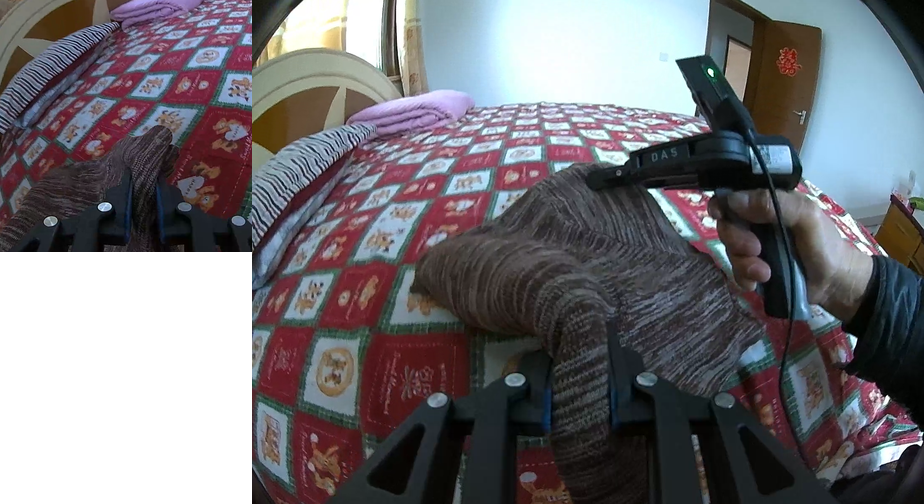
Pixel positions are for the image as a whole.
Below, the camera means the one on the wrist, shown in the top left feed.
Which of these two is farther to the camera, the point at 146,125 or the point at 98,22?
the point at 98,22

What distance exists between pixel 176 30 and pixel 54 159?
1.895ft

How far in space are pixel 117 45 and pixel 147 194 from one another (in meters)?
0.787

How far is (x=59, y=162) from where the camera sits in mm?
318

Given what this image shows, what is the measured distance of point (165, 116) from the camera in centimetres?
26.5

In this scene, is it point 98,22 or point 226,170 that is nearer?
point 226,170

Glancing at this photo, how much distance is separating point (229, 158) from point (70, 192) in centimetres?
17.5

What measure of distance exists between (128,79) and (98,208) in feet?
1.273

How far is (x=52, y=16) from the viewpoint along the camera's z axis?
0.833 m

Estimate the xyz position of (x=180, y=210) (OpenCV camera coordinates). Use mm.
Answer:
(24, 38, 70)

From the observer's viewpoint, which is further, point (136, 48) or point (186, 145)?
point (136, 48)

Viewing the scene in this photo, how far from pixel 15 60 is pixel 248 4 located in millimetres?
1197

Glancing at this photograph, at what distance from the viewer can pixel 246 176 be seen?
141mm

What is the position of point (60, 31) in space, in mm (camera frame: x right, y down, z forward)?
(-402, -560, 899)

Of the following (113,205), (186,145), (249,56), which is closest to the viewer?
(113,205)

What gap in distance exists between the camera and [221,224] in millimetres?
60

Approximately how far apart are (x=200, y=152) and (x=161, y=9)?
0.856 m

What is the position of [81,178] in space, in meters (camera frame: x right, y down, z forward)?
(-0.048, 0.055, 0.177)

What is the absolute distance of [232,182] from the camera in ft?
0.476

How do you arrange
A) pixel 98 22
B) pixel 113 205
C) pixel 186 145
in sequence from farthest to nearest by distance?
1. pixel 98 22
2. pixel 186 145
3. pixel 113 205

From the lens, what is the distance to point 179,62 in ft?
1.196

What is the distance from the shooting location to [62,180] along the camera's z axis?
0.636 ft

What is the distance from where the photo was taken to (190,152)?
19.8 centimetres
